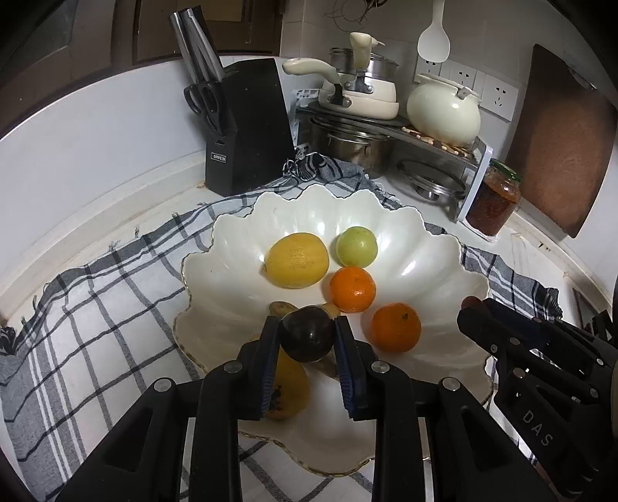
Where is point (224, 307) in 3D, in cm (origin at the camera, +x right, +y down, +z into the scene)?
(-7.1, 3.9, 19.6)

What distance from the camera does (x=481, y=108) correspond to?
347mm

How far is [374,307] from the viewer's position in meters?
0.235

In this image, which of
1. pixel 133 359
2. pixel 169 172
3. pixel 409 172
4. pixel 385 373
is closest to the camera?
pixel 385 373

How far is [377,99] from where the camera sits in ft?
1.194

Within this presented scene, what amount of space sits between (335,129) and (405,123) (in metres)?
0.152

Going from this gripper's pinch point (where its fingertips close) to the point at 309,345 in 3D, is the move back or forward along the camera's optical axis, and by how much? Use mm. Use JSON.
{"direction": "back", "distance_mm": 24}

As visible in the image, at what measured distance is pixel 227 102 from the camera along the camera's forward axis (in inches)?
10.05

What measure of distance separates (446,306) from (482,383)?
4.31 inches

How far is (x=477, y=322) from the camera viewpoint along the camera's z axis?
113mm

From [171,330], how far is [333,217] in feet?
0.735

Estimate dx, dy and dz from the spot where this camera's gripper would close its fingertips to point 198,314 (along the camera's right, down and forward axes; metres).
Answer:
(-0.080, 0.005, 0.032)

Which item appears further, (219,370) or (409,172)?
(409,172)

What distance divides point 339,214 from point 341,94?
274 millimetres

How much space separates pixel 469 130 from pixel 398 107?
0.527ft

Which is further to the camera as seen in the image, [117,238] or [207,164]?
[207,164]

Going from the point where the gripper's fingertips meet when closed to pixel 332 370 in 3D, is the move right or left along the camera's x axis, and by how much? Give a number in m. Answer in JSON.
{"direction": "right", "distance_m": 0.021}

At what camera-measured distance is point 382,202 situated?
0.385 metres

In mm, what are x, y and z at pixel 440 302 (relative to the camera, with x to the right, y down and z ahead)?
(148, 45, 229)

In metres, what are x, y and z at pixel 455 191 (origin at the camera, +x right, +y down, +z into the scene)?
(0.297, -0.141, 0.389)

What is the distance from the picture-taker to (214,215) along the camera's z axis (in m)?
0.317

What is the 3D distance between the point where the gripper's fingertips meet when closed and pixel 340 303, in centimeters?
9.3

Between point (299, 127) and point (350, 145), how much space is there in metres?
0.130

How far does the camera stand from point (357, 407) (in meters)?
0.062

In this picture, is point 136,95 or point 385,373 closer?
point 385,373

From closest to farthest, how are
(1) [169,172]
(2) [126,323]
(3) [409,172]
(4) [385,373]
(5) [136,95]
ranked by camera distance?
(4) [385,373], (2) [126,323], (5) [136,95], (1) [169,172], (3) [409,172]

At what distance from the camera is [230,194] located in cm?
36.6
